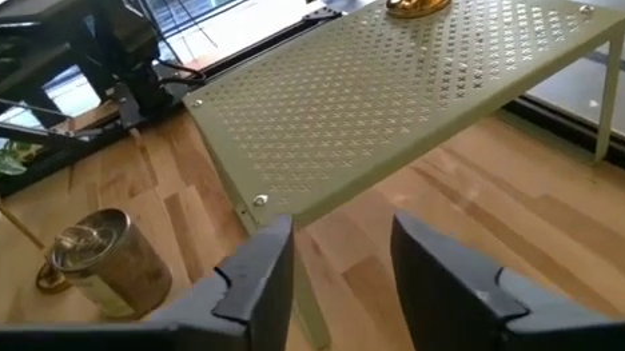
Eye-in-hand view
[request] From this vantage point, how far off is the surface at (30, 68) in mm? A rough figure will do. Answer in JSON.
[reply] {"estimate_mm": 997}
[request] How much larger is the depth of the surface at (217, 108) than that of the surface at (249, 266) in mm? A rough figure will do. Answer in JSON.
[reply] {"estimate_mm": 319}
[request] Which is nearer to the camera, would you say: the surface at (158, 263) or the surface at (50, 76)? Answer in JSON.
[reply] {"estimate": "surface at (158, 263)"}
[request] The surface at (233, 31) — depth in mm? A rough figure will do. Answer in JSON.
[reply] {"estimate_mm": 3232}
